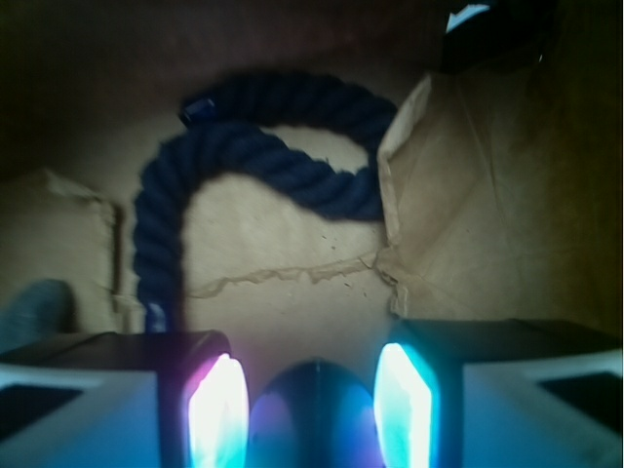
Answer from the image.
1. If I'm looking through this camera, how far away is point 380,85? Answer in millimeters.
126
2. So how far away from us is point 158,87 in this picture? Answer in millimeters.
121
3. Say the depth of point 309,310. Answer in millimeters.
124
